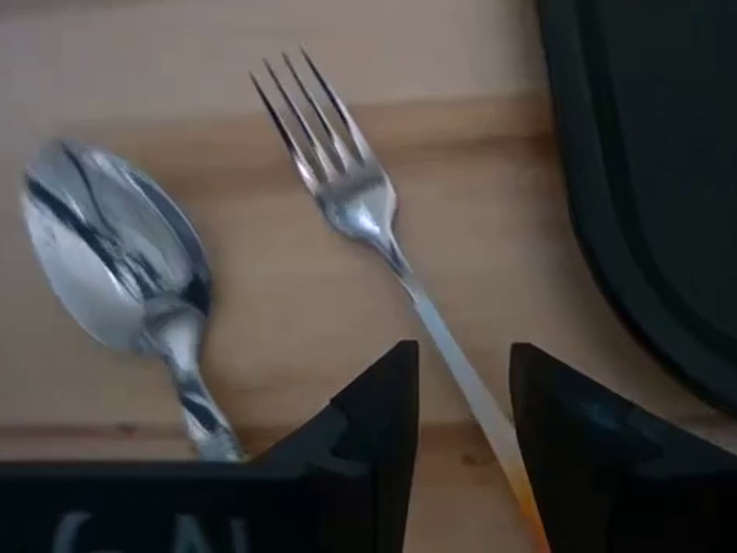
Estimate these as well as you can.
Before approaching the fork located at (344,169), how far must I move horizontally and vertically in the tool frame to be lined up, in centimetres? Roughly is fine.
3 cm left, 4 cm up.

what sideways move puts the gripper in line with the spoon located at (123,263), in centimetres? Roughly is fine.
9 cm left.

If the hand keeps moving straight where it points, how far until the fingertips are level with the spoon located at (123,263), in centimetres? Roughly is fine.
Around 3 cm.

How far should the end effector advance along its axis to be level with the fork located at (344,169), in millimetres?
Around 53 mm.

